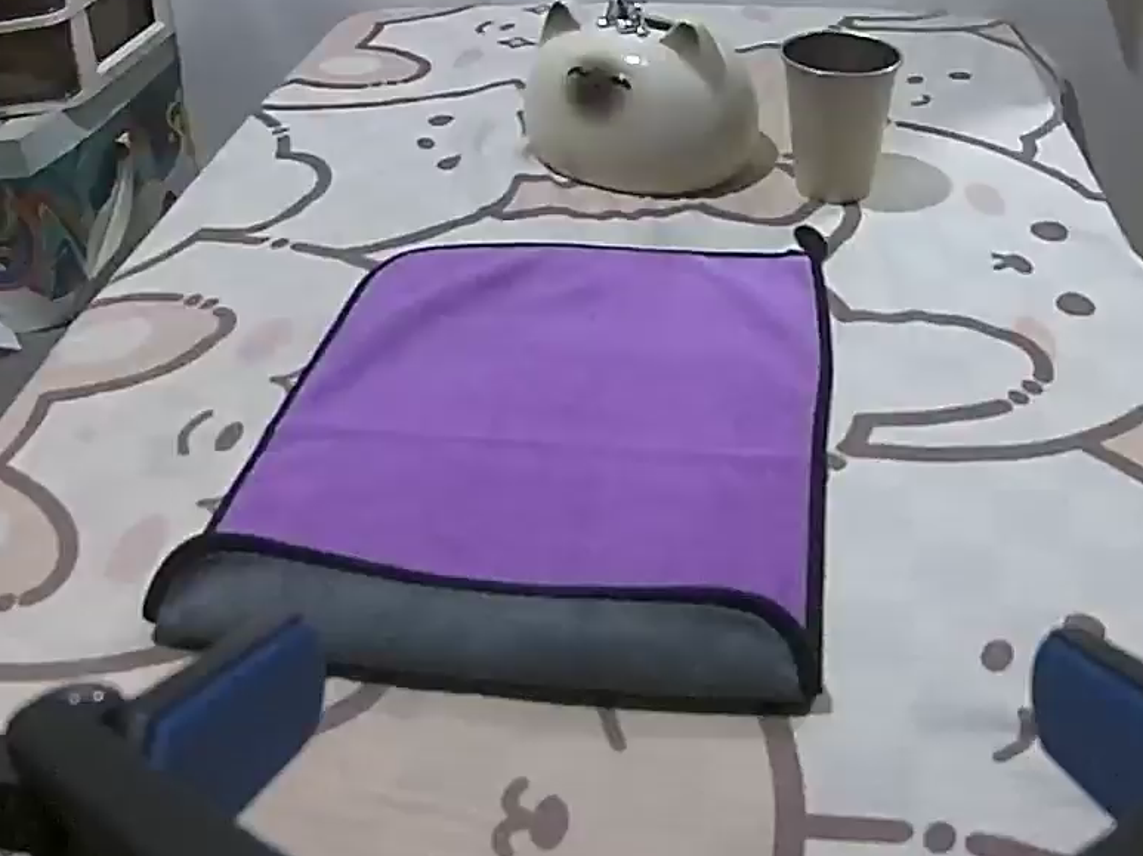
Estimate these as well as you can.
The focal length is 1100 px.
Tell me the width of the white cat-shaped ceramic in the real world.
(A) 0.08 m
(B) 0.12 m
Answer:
B
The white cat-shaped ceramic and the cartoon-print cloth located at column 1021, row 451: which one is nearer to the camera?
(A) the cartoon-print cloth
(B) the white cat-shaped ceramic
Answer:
A
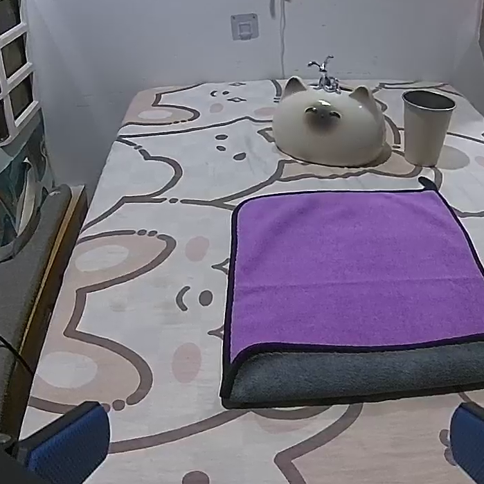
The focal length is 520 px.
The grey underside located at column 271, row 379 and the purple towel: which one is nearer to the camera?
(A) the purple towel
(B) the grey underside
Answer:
B
